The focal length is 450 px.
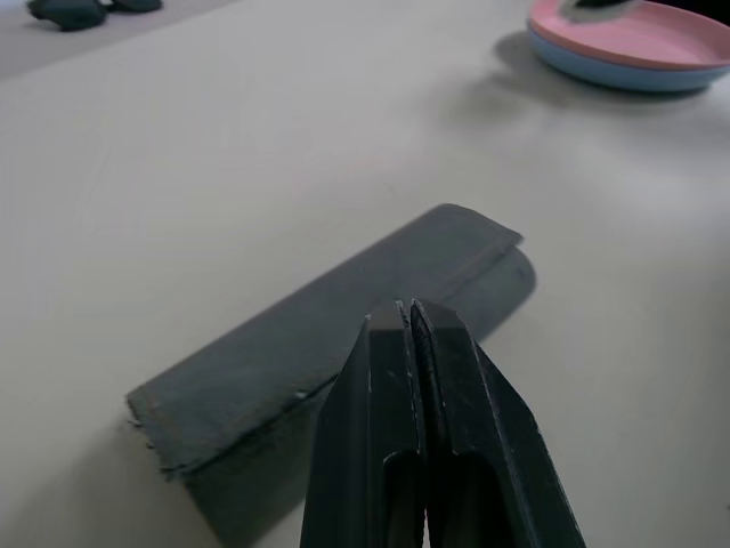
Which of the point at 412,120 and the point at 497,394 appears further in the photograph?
the point at 412,120

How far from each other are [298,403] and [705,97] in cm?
42.8

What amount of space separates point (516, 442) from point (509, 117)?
1.067 ft

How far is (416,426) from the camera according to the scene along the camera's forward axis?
6.1 cm

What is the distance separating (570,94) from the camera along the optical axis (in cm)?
36.9

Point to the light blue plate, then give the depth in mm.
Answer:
(605, 78), 374 mm

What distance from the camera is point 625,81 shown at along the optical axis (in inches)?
14.51

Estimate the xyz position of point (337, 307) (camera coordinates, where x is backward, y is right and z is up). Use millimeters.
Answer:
(-161, -10, -11)

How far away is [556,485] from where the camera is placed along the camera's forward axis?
5.7 centimetres

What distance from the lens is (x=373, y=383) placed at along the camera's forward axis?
6.6 centimetres

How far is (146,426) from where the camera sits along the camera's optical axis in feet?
0.411

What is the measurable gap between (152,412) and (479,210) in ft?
0.637

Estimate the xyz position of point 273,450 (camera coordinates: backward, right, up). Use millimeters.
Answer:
(-128, -27, -50)

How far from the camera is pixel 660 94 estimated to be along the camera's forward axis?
1.232 ft

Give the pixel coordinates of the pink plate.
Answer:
(651, 29)

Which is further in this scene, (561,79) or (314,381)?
(561,79)

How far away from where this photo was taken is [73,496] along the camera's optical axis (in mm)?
144

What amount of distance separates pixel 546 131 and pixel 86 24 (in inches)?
18.91

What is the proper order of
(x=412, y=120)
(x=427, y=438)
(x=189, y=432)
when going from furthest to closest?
(x=412, y=120) > (x=189, y=432) > (x=427, y=438)
